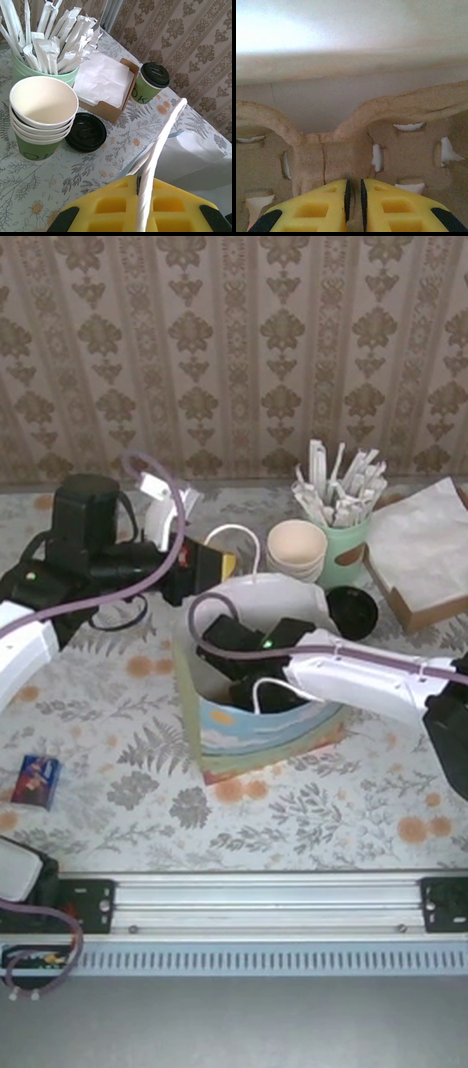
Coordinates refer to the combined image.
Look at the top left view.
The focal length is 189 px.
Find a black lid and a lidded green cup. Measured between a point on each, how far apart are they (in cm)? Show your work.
Black lid: at (85, 132), depth ≈ 41.9 cm
Lidded green cup: at (151, 82), depth ≈ 49.5 cm
Gap across the image ≈ 19.7 cm
Depth gap = 49.5 − 41.9 = 7.6 cm
Straight-line distance = √(gap across the image² + depth gap²) = √(19.7² + 7.6²) = 21.1 cm
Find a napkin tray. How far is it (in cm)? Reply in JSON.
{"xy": [106, 84], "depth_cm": 50.7}
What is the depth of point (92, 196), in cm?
7.1
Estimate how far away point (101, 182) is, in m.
0.392
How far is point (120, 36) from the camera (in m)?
0.809
